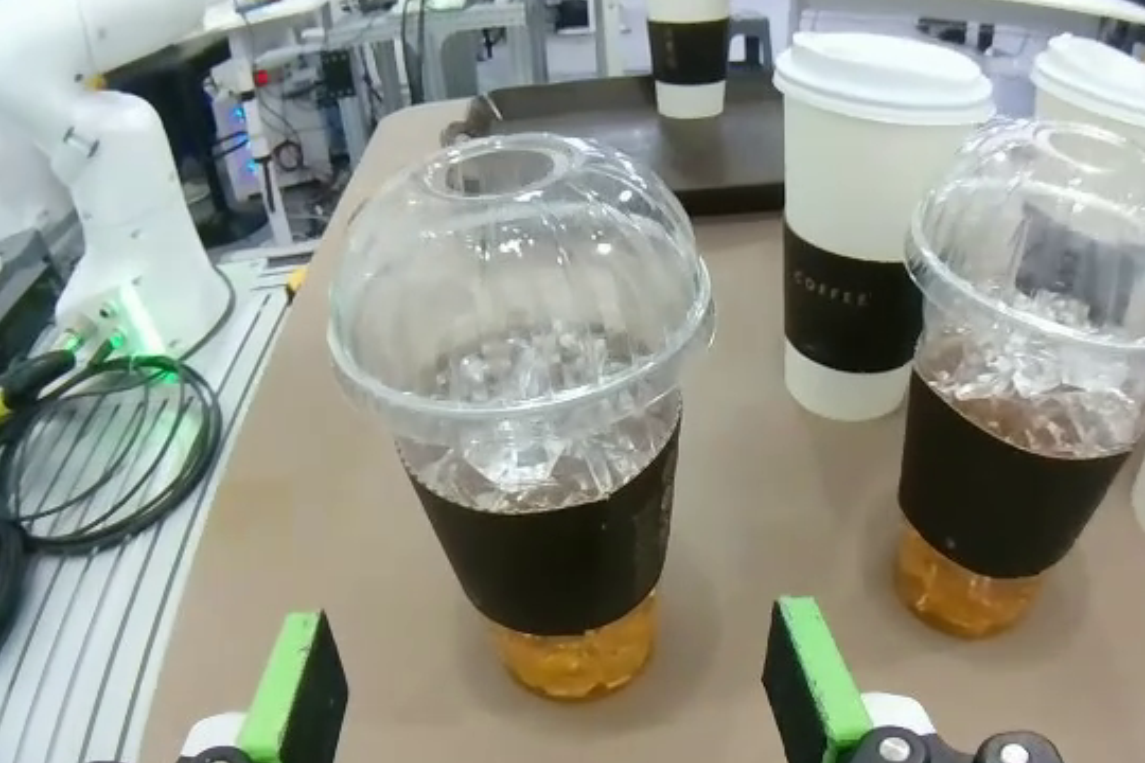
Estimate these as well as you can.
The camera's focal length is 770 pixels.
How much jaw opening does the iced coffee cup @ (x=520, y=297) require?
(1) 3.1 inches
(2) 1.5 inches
(1) 3.1 inches
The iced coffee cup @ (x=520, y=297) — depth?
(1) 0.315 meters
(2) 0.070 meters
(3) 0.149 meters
(3) 0.149 meters
